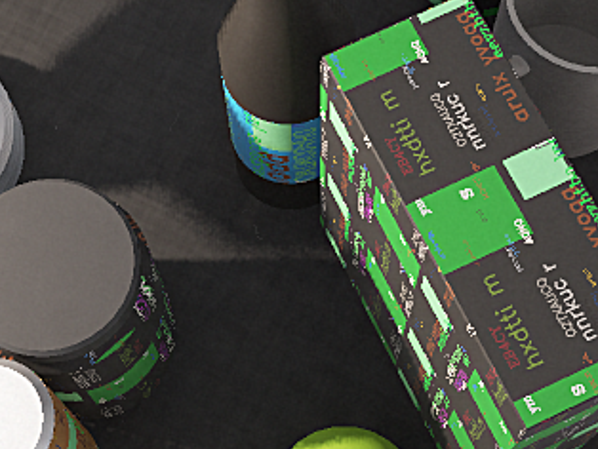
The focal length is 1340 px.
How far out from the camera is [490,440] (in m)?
0.532

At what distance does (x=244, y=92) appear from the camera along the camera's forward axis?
1.885 feet

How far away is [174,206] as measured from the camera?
704mm

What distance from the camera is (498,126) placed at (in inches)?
19.81

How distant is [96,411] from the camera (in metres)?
0.646

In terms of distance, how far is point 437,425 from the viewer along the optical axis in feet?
2.080

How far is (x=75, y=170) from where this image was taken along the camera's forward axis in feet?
2.332

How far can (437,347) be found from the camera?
1.808 ft

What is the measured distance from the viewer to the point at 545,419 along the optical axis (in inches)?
18.45
